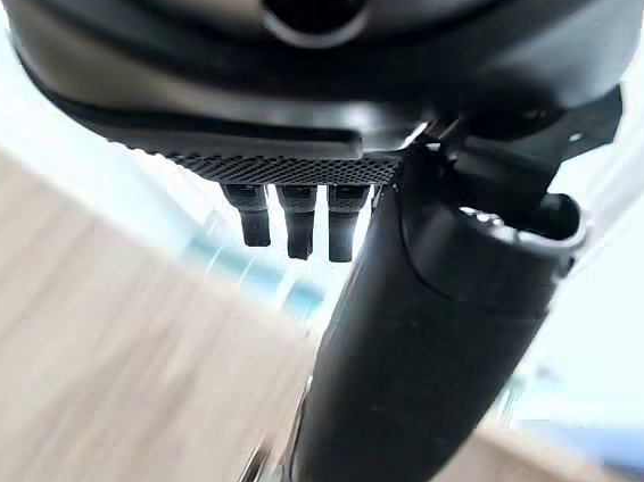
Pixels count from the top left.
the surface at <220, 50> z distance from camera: 0.045 m.
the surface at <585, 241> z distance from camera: 0.054 m.
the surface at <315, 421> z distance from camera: 0.089 m.
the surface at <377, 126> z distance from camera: 0.055 m.
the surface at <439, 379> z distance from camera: 0.068 m.
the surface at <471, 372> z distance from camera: 0.065 m.
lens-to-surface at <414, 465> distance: 0.082 m.
